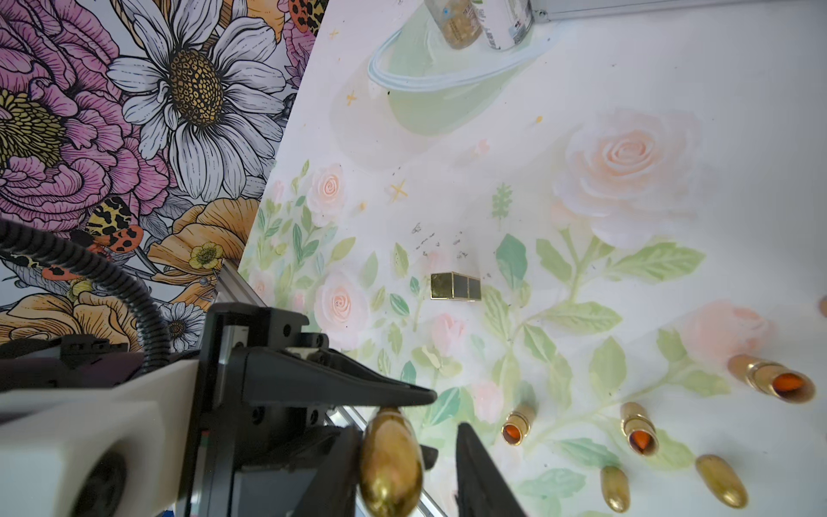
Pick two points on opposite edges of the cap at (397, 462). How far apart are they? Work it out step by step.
Actual size ~ 1.8 cm
Opposite edges: (359, 462), (422, 462)
Size in the image = 422 - 359 = 63 px
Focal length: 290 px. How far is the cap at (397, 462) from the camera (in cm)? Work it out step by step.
Distance = focal length * actual size / size in the image = 290 * 1.8 / 63 = 8.3 cm
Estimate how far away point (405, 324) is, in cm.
36.8
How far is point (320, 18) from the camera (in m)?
0.564
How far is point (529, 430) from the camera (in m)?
0.274
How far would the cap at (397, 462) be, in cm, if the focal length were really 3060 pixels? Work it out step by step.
Distance = focal length * actual size / size in the image = 3060 * 1.8 / 63 = 87.4 cm
